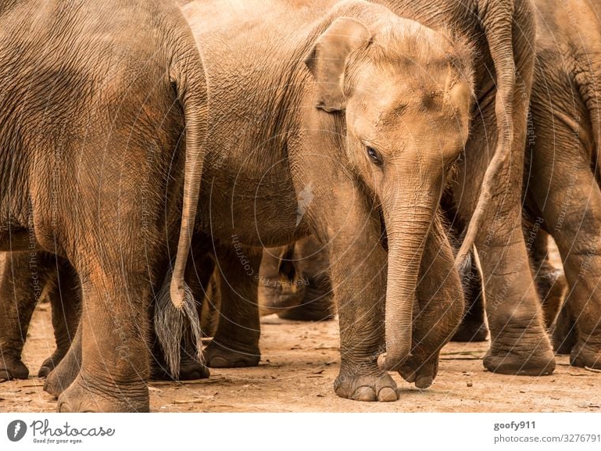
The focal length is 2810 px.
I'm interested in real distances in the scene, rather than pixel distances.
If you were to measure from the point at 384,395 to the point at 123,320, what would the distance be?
2.04 metres

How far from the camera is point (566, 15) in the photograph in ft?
54.4

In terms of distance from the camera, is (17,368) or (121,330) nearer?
(121,330)

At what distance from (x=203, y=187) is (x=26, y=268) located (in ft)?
3.73

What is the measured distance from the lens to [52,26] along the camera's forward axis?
38.9 feet

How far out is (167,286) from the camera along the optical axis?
1302 cm

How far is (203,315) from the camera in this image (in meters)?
17.8

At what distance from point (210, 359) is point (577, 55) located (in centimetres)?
279

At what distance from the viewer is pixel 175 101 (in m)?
12.2

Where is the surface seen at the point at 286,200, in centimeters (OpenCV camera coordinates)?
(-7, -13, 1452)

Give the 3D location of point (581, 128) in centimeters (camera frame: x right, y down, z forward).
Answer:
(165, -57, 1645)

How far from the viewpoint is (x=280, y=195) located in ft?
47.6

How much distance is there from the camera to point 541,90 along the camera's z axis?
16405 millimetres

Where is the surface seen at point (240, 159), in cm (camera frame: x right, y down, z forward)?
(-31, -34, 1452)

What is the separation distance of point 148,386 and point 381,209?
1.71 meters

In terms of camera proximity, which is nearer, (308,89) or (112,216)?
(112,216)

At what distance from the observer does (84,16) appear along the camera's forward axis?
11.9 m

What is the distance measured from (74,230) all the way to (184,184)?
0.67 metres

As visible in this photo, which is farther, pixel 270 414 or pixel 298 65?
pixel 298 65

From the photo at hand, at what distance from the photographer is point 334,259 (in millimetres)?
13758

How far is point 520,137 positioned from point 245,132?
1.83 metres
